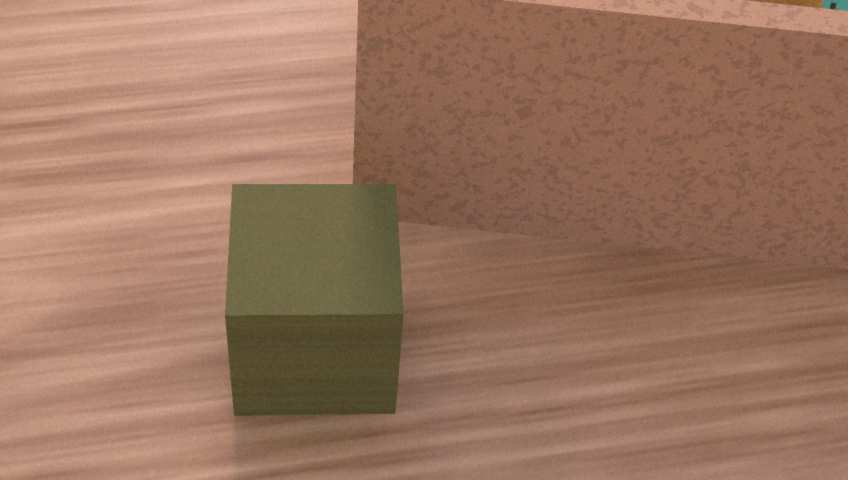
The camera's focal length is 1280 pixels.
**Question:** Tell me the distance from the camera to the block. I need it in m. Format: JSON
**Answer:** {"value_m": 0.268}

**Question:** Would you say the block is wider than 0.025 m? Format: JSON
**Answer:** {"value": true}

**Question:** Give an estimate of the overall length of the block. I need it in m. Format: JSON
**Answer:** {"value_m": 0.052}

